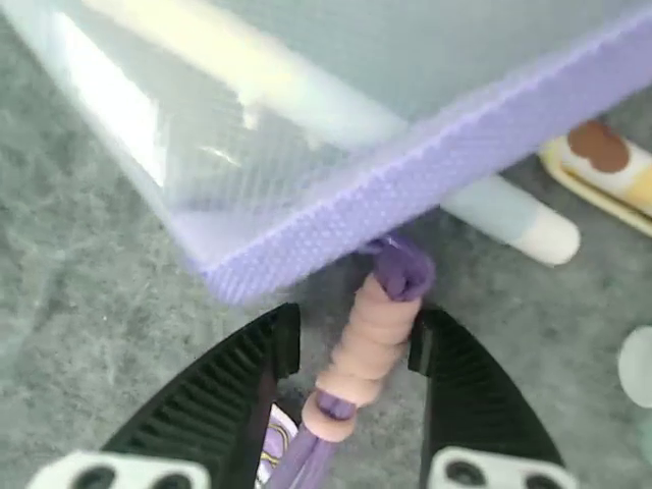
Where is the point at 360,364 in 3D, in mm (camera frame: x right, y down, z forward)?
(11, 34, 126)

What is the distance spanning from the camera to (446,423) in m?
0.086

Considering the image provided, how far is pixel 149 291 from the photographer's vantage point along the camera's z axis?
0.456 ft

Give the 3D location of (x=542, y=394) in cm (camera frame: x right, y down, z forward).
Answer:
(7.0, 4.9, 14.6)

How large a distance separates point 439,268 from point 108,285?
0.323 feet

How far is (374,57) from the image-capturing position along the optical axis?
11.6 centimetres

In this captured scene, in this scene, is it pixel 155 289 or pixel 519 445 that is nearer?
pixel 519 445

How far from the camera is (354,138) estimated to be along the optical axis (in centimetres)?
12.1

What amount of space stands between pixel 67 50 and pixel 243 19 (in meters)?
0.046

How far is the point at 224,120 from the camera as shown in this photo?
122 mm

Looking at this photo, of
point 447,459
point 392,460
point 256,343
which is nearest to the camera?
point 447,459

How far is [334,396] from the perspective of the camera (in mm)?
130

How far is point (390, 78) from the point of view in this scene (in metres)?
0.118

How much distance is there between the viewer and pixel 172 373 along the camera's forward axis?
0.149 meters

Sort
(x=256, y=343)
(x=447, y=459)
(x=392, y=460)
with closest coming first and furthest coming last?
1. (x=447, y=459)
2. (x=256, y=343)
3. (x=392, y=460)

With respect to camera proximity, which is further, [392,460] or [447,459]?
[392,460]

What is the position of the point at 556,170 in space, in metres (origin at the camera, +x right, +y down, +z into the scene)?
(0.062, -0.018, 0.122)

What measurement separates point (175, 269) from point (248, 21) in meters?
0.071

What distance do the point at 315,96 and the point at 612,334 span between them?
110 millimetres

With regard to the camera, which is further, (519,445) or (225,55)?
(225,55)

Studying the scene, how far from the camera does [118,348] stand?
0.148 metres

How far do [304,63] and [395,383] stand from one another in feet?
0.332

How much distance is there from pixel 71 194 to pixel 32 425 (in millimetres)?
86
